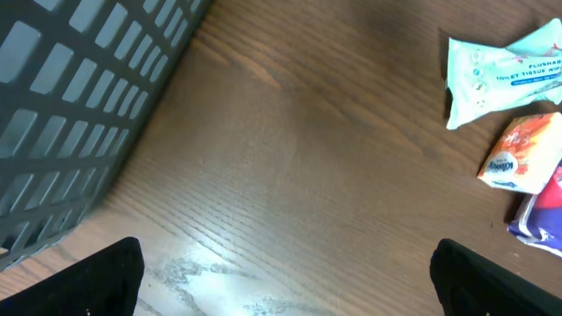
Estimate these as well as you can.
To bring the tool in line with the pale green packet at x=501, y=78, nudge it right.
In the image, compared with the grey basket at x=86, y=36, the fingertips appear lower.
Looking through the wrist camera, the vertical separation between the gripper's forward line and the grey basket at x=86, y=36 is 5.5 centimetres up.
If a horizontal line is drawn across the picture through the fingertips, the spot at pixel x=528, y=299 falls below it.
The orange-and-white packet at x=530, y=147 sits 28.1 centimetres from the gripper's fingertips.
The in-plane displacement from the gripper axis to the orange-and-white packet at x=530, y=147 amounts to 21.8 centimetres right and 4.5 centimetres down.
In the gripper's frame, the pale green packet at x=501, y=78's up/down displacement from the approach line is 0.8 centimetres up.
